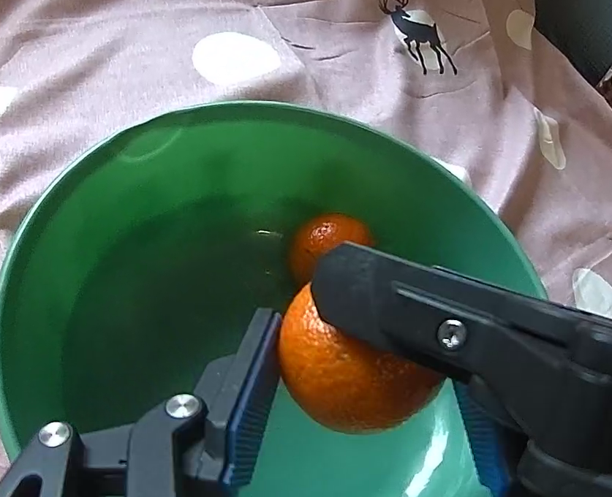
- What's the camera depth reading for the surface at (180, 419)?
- Somewhere near 79 millimeters.
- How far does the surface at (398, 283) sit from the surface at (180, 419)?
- I'd say 49 millimeters.
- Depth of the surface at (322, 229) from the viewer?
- Approximately 209 millimeters.
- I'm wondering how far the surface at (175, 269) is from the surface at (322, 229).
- 74 millimeters
